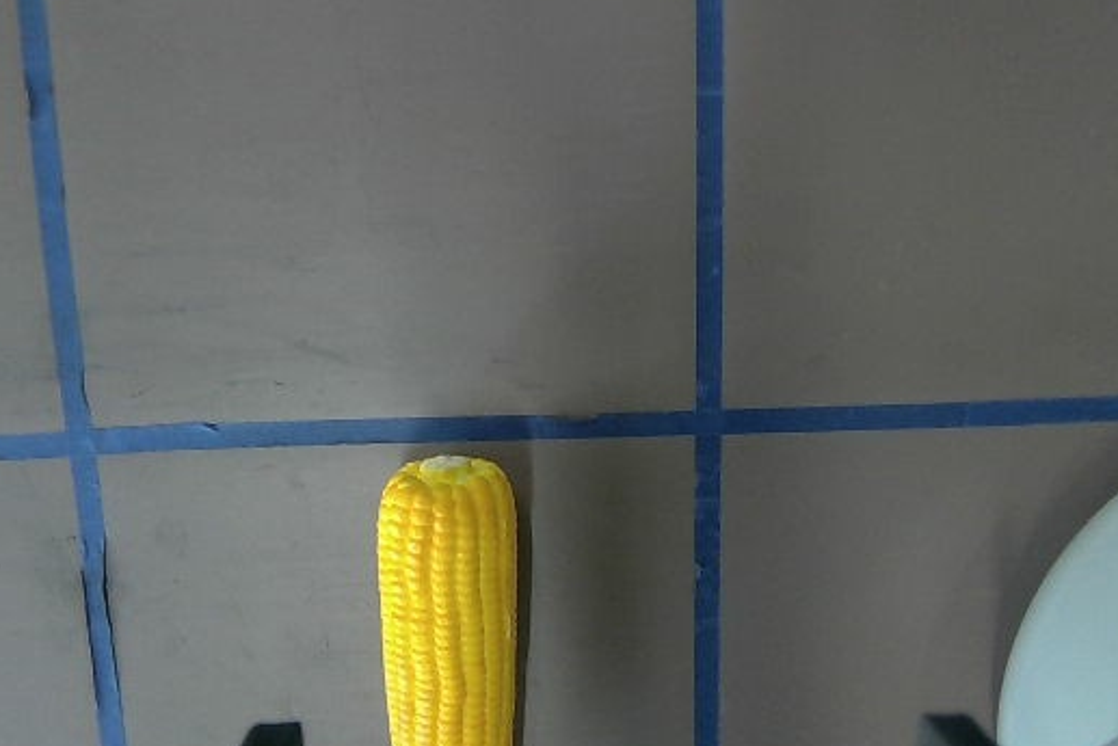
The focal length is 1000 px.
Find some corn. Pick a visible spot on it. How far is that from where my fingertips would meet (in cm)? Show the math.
Where the fingertips would meet: at (602, 743), depth ≈ 16.0 cm
Corn: at (448, 504), depth ≈ 34.0 cm
Ahead = object depth - fingertip depth = 34.0 - 16.0 = 18.0 cm
Right of the fingertips ≈ -3.9 cm
Down from the fingertips ≈ -1.6 cm
Total distance = √(ahead² + right² + down²) = √(18.0² + (-3.9)² + (-1.6)²) = 18.5 cm
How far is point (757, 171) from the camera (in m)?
0.363
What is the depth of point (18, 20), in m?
0.354
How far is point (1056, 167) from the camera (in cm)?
36.2
